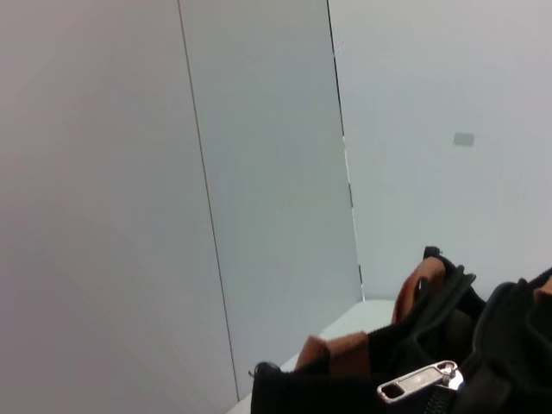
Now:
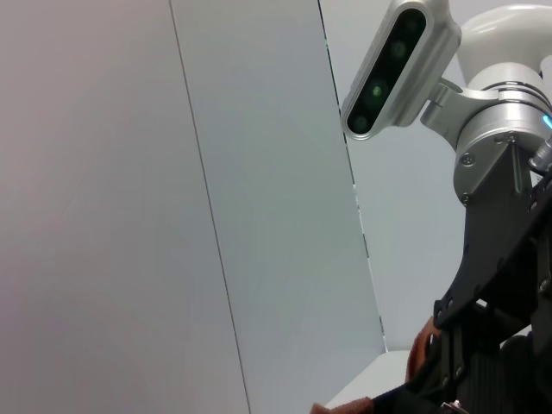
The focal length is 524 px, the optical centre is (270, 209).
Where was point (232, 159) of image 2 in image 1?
[223, 97]
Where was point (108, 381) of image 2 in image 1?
[93, 311]
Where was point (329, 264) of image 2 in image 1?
[315, 212]
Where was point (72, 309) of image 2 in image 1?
[58, 237]
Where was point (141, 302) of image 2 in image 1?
[127, 236]
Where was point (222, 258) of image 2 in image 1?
[209, 198]
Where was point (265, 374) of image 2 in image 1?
[247, 314]
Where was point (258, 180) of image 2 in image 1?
[248, 122]
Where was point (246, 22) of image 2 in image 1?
out of view
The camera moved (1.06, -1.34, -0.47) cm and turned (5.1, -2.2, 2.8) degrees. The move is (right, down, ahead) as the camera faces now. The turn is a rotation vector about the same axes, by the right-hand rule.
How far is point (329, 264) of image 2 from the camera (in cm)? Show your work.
Same point in image 1: (315, 212)
Lens distortion: small
Corrected for the turn = (315, 212) rotated by (-5.1, 2.2, -2.8) degrees = (337, 256)
Disparity in x = 337 − 329 = 8 px, too small to triangulate
Depth ≈ 81.9 cm
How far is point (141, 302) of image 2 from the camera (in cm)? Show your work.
Same point in image 1: (127, 236)
Lens distortion: small
Corrected for the turn = (127, 236) rotated by (-5.1, 2.2, -2.8) degrees = (150, 289)
Disparity in y = 289 − 302 = -13 px
Pixels from centre = 289 − 209 = 80 px
Depth = (focal length × move down − pixels from centre × move ahead) / disparity = (524 × (-1.34) − 80 × (-0.47)) / (-13) = (-702.16 − (-37.6)) / (-13) = -664.56 / (-13) = 51.1 cm
